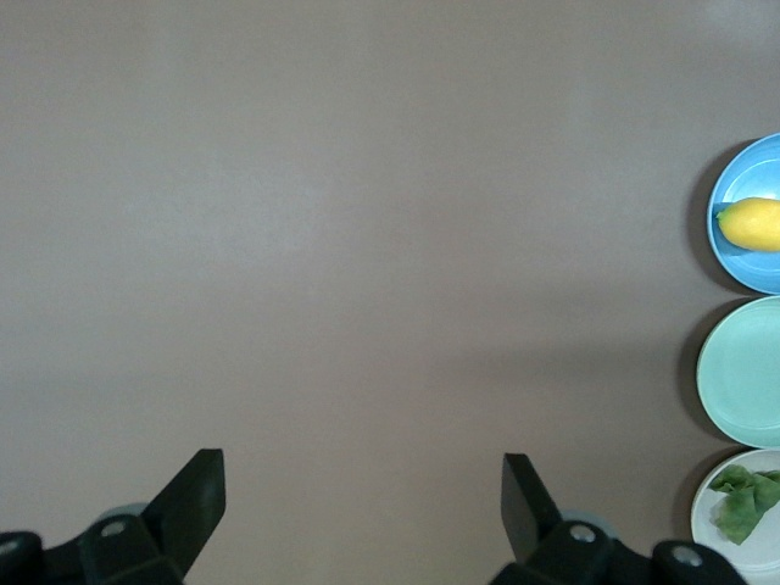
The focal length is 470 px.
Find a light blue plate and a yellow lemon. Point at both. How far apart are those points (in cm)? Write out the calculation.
Light blue plate: at (737, 377), depth ≈ 60.5 cm
Yellow lemon: at (748, 222), depth ≈ 54.2 cm
Offset in the image plane ≈ 19.3 cm
Depth offset = 60.5 − 54.2 = 6.3 cm
Distance = √(offset in the image plane² + depth offset²) = √(19.3² + 6.3²) = 20.3 cm
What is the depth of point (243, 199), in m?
0.599
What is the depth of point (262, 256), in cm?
60.6
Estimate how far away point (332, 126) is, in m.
0.588
